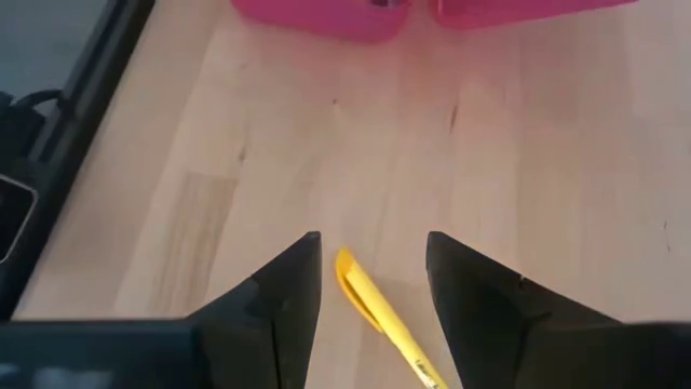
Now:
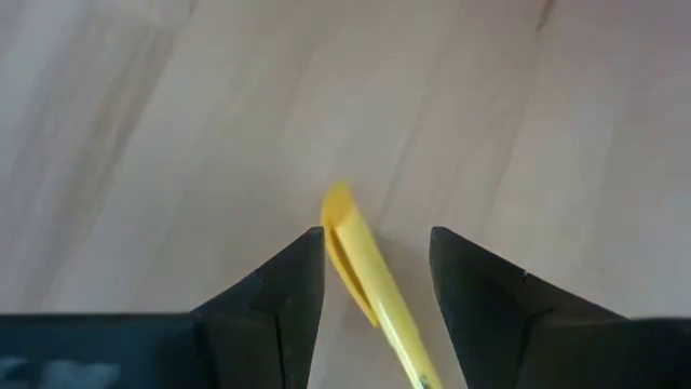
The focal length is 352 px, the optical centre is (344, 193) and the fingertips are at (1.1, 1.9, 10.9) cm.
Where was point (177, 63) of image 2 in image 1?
[239, 195]
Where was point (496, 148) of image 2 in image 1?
[440, 208]
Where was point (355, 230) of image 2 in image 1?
[358, 275]
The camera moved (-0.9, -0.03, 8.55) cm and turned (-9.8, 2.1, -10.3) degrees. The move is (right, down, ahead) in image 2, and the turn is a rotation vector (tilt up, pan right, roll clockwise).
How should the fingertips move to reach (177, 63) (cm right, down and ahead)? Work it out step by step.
Same point in image 1: (239, 195)
Lens distortion: small
Without the rotation = (239, 195) rotated by (9.8, -2.1, 10.3) degrees = (230, 113)
Parallax in x = 230 - 177 = 53 px
Pixels from centre = 230 - 344 = -114 px
Depth = (focal length · move right - pixels from centre · move ahead) / parallax = (352 · (-0.9) - (-114) · 8.55) / 53 = (-316.8 - (-974.7)) / 53 = 657.9 / 53 = 12.4 cm
Right of the camera = (x - centre x) · depth / focal length = (177 - 344) · 12.4 / 352 = -5.9 cm
Down from the camera = (y - centre y) · depth / focal length = (63 - 193) · 12.4 / 352 = -4.6 cm
From the fingertips = (right, down, depth) - fingertips = (-5.9, -4.6, 12.4) - (1.1, 1.9, 10.9) = (-7.0, -6.5, 1.5) cm
Between the fingers? no
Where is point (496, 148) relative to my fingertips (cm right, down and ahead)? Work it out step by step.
Same point in image 1: (440, 208)
Lens distortion: small
Without the rotation = (440, 208) rotated by (9.8, -2.1, 10.3) degrees = (428, 164)
Parallax in x = 428 - 496 = -68 px
Pixels from centre = 428 - 344 = 84 px
Depth = (focal length · move right - pixels from centre · move ahead) / parallax = (352 · (-0.9) - 84 · 8.55) / (-68) = (-316.8 - 718.2) / (-68) = -1035 / (-68) = 15.2 cm
Right of the camera = (x - centre x) · depth / focal length = (496 - 344) · 15.2 / 352 = 6.6 cm
Down from the camera = (y - centre y) · depth / focal length = (148 - 193) · 15.2 / 352 = -1.9 cm
From the fingertips = (right, down, depth) - fingertips = (6.6, -1.9, 15.2) - (1.1, 1.9, 10.9) = (5.5, -3.8, 4.3) cm
Between the fingers? no
